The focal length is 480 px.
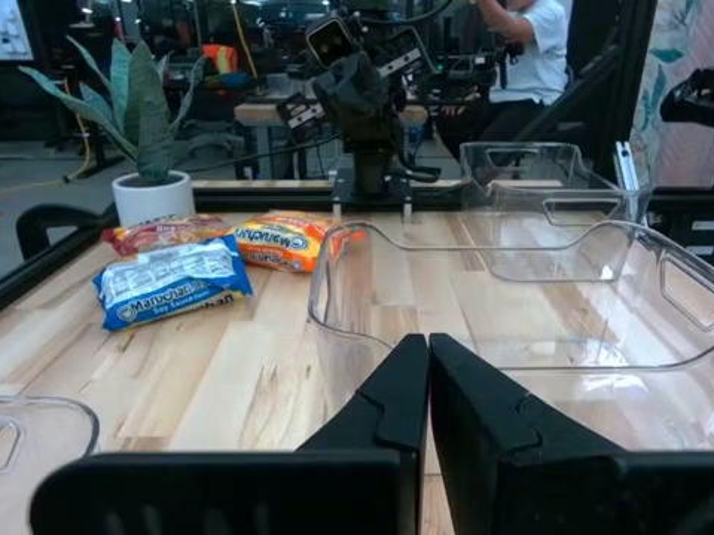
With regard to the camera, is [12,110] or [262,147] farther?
[12,110]

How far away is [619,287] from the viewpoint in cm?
52.4

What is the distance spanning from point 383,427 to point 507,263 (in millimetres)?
531

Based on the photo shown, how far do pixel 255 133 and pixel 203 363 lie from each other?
196.5 cm

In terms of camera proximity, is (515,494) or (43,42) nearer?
(515,494)

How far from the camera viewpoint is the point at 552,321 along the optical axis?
1.520 feet

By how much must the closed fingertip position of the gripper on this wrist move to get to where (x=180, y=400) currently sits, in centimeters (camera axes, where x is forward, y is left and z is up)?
(26.4, 15.0, -8.2)

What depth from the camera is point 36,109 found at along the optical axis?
495.2 centimetres

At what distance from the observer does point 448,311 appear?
1.609 ft

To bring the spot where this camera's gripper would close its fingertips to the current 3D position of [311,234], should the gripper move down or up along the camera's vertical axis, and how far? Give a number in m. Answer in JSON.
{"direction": "up", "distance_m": 0.060}

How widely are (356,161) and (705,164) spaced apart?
9.454ft

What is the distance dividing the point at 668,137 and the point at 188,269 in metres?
3.533

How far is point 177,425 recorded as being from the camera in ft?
1.140

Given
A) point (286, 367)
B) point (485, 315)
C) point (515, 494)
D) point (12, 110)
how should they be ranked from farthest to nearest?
point (12, 110) → point (485, 315) → point (286, 367) → point (515, 494)

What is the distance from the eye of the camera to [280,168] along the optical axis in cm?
240.7

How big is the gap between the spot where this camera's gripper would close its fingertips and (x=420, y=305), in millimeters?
397

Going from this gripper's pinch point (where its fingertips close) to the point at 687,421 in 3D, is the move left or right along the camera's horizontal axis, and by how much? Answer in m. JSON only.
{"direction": "right", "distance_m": 0.212}

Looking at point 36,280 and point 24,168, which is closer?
point 36,280

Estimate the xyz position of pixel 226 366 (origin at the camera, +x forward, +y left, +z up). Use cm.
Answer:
(41.5, 11.0, -8.4)

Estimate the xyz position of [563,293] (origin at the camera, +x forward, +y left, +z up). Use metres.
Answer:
(0.516, -0.226, -0.029)

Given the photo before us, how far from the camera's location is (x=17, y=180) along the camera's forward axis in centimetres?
436.7

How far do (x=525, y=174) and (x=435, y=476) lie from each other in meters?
0.574

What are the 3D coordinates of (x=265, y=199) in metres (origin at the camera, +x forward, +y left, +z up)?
(0.791, 0.147, 0.110)

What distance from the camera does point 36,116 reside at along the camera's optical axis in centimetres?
498.0

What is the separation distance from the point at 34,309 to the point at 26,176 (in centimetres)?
486.1

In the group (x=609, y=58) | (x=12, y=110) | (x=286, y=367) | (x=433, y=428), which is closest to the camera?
(x=433, y=428)

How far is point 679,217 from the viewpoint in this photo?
0.782m
